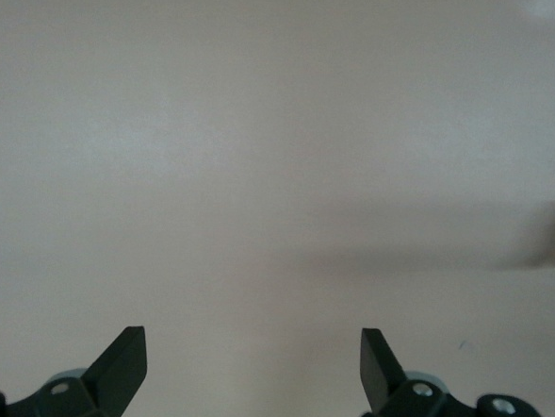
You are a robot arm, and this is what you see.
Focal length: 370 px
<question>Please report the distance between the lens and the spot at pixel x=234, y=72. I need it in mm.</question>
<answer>It's roughly 603 mm from the lens.</answer>
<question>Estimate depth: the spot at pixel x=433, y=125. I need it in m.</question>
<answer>Roughly 0.622 m from the viewpoint.</answer>
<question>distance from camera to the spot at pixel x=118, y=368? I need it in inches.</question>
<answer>About 4.9 in from the camera.</answer>
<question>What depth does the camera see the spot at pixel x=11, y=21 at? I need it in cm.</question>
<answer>The depth is 58.5 cm.</answer>
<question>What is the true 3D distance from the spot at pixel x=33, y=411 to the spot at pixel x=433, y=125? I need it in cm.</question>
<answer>Looks like 65.1 cm.</answer>
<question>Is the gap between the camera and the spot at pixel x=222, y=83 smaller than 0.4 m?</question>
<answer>No</answer>
